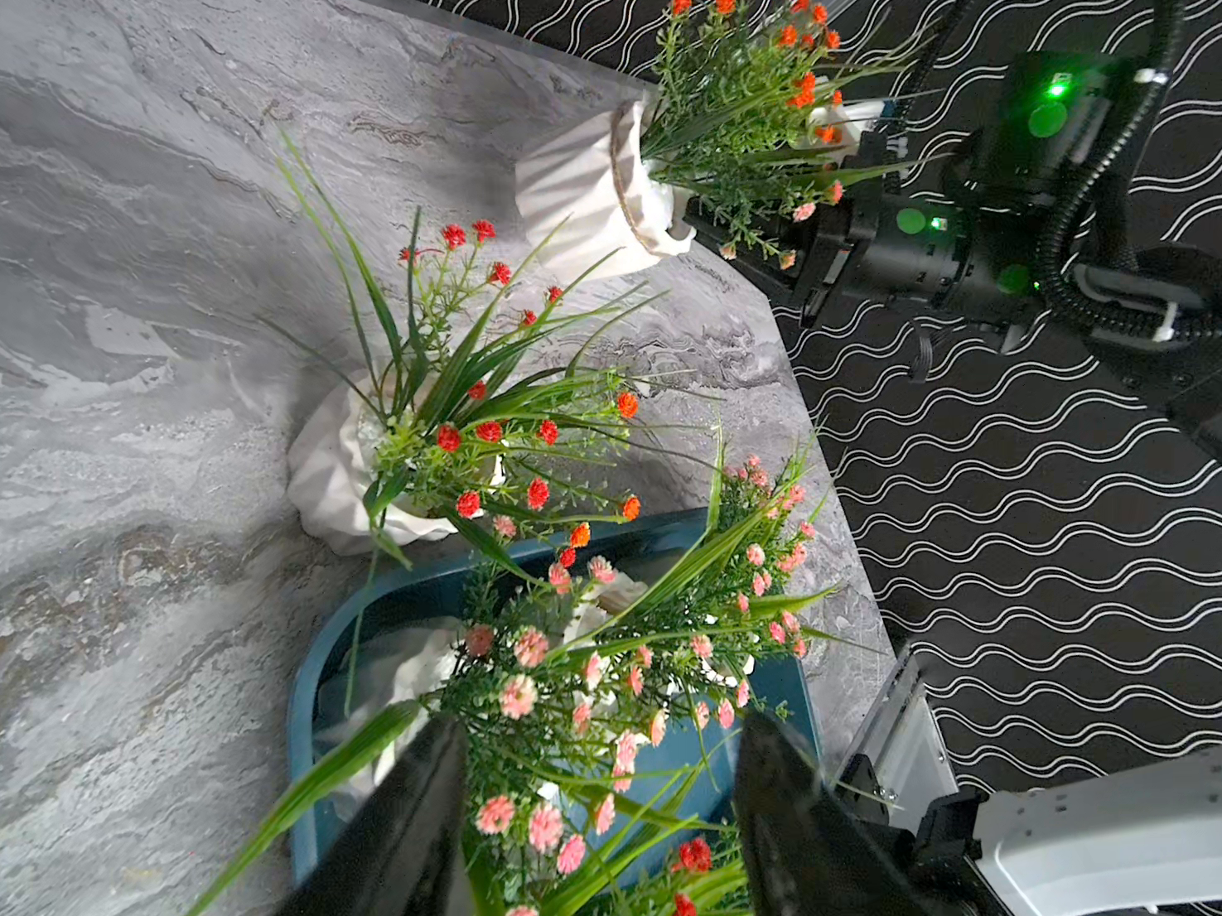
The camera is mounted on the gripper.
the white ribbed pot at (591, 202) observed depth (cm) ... 32.7
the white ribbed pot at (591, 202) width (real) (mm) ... 83
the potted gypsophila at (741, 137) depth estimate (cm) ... 29.5
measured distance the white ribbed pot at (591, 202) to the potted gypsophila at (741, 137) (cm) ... 8.8
